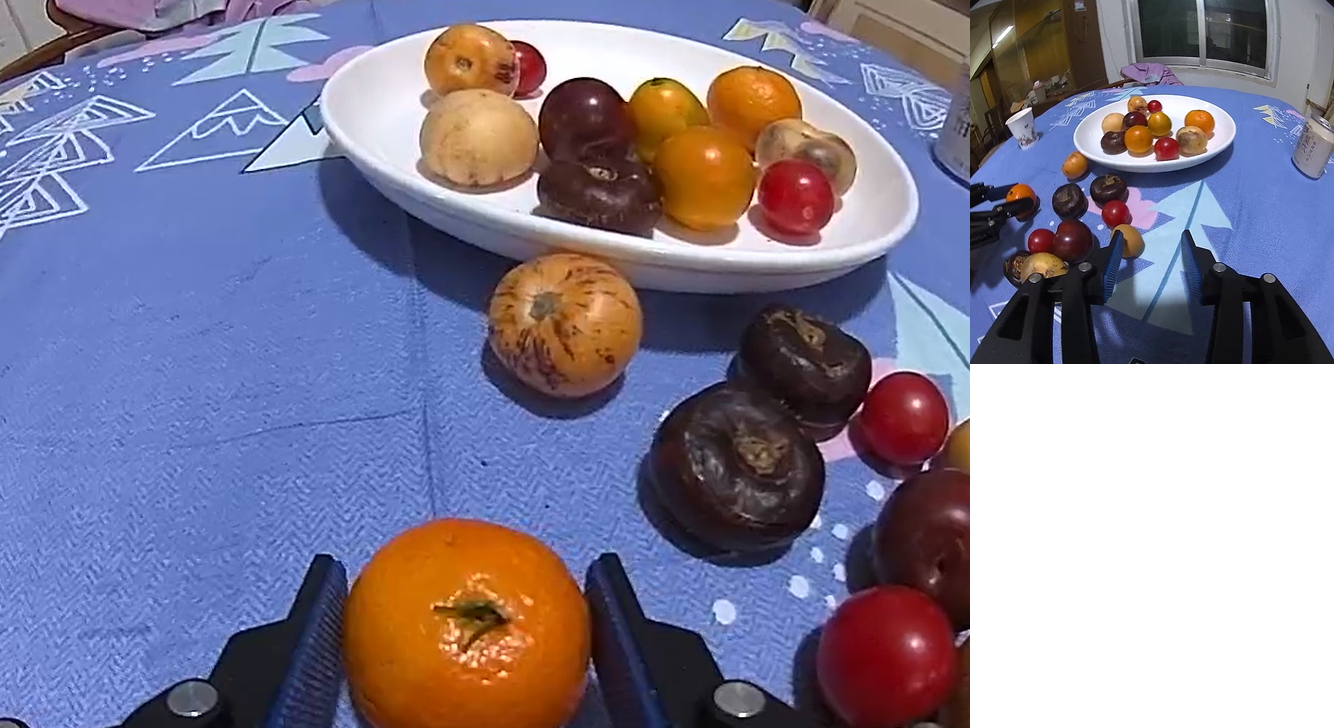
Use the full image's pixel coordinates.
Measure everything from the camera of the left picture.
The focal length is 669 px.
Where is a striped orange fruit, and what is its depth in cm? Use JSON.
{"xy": [563, 325], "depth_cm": 16.2}
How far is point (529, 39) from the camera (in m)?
0.334
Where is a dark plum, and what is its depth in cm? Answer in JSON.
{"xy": [948, 547], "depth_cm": 11.6}
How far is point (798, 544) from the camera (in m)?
0.151
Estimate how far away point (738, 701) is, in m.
0.073
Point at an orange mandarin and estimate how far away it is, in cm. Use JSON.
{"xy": [469, 642], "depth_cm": 9.7}
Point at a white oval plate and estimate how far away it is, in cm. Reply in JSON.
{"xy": [387, 130], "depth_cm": 27.1}
